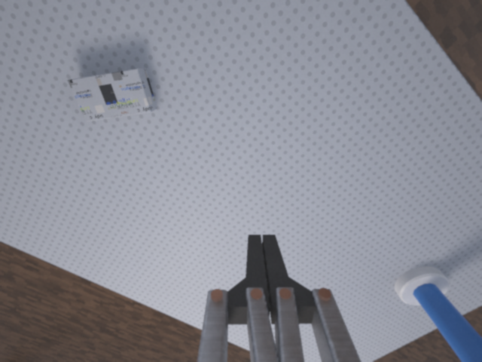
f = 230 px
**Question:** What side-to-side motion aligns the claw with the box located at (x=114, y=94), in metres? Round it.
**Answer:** left by 0.16 metres

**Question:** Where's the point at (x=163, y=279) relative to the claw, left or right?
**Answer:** left

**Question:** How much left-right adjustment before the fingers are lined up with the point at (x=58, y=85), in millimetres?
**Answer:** left by 242 millimetres

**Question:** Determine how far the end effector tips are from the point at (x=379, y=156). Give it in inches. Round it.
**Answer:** approximately 12 inches

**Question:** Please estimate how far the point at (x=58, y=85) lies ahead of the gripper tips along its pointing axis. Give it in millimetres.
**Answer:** approximately 219 millimetres

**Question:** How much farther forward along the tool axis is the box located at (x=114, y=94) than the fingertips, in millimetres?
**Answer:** approximately 191 millimetres

